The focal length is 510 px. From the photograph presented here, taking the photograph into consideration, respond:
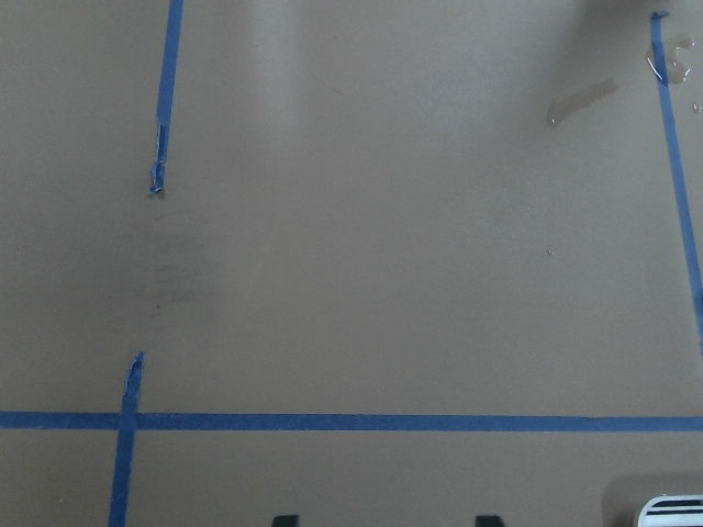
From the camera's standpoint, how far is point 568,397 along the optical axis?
1.153 feet

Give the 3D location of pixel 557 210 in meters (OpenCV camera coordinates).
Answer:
(0.155, -0.043, 0.386)

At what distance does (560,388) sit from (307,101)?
274 mm

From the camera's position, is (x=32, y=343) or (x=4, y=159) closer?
(x=32, y=343)

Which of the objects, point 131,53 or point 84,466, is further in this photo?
point 131,53

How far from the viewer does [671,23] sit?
0.445m

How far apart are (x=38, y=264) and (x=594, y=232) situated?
388 mm

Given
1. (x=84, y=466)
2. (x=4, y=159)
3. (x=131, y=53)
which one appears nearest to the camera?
(x=84, y=466)

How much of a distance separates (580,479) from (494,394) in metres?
0.078

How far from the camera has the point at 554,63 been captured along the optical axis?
0.418 m

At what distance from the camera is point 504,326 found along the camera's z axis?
358mm

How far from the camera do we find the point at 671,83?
42.9cm

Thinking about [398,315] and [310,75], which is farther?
[310,75]

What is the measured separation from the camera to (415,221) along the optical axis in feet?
1.207

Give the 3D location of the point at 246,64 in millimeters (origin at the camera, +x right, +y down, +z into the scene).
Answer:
(-78, -151, 380)

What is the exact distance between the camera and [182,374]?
32.1 centimetres

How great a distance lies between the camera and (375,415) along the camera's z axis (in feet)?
1.087

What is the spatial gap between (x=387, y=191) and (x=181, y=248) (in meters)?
0.148

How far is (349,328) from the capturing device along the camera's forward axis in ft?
1.125

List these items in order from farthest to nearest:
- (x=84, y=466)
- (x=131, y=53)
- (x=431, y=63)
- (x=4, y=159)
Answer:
(x=431, y=63) → (x=131, y=53) → (x=4, y=159) → (x=84, y=466)

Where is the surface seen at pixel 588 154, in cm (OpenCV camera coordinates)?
(18.6, -8.8, 40.1)

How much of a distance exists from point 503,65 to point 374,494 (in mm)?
336

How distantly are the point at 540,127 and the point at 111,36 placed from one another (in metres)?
0.330
